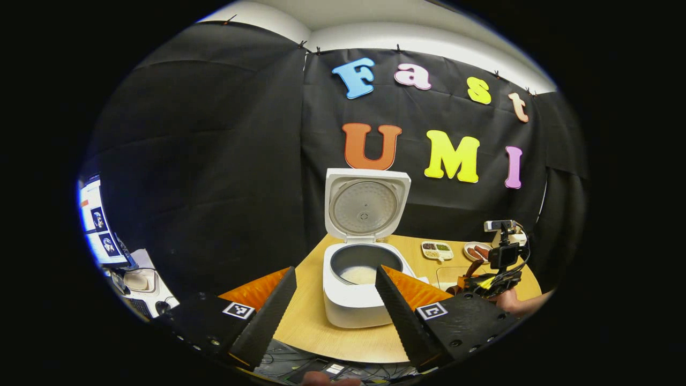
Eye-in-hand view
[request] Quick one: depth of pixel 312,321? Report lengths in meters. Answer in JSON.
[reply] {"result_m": 0.289}
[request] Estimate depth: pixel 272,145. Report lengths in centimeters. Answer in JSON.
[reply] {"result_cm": 73.8}
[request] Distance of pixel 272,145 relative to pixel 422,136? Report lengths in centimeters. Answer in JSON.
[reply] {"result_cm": 75.0}
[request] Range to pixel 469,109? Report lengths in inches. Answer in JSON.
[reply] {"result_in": 25.6}
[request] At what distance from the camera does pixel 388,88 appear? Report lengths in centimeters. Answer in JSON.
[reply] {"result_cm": 75.0}
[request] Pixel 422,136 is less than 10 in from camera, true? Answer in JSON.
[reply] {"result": false}
